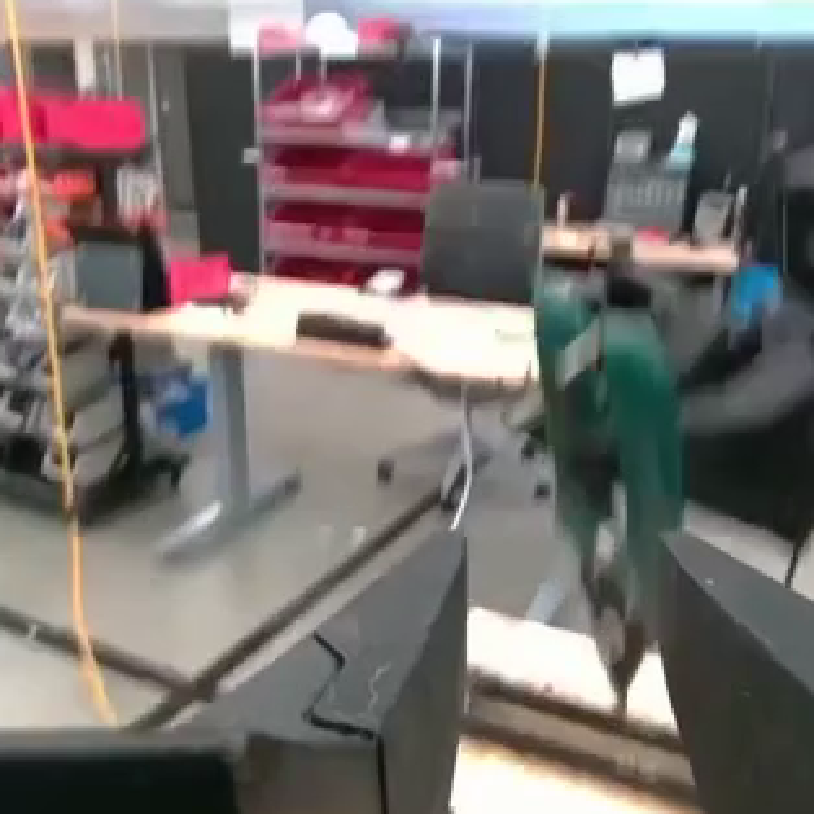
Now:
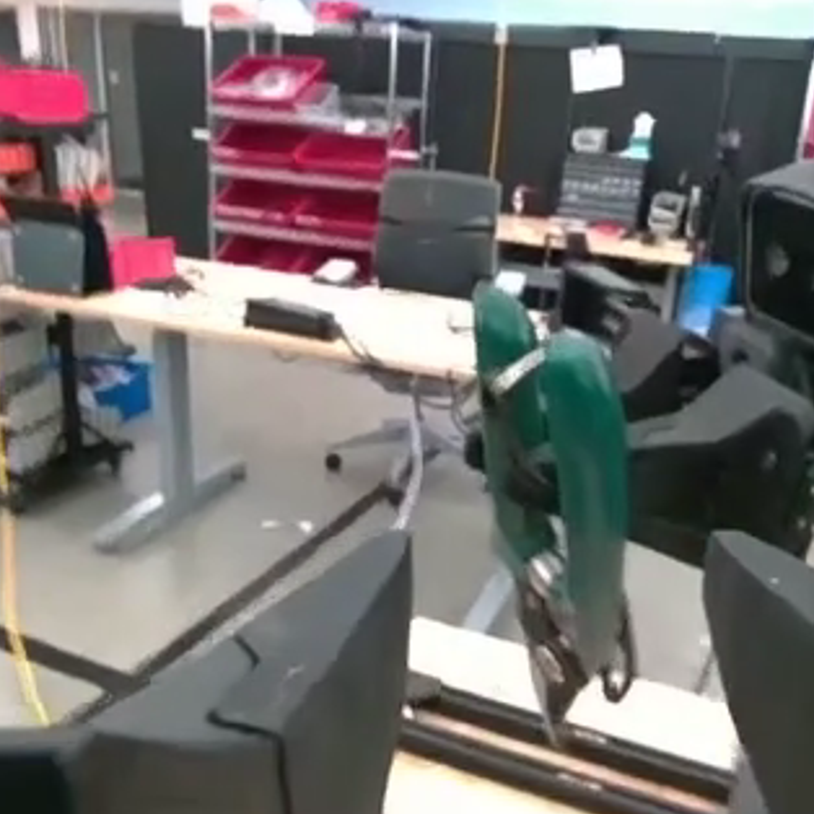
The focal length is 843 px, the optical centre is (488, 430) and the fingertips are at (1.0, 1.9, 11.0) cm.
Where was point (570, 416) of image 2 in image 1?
[626, 391]
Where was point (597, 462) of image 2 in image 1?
[653, 434]
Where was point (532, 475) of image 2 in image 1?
[594, 448]
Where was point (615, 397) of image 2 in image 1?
[668, 373]
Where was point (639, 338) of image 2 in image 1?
[686, 322]
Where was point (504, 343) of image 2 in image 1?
[560, 327]
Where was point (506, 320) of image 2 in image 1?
[562, 305]
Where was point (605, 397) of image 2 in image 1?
[658, 373]
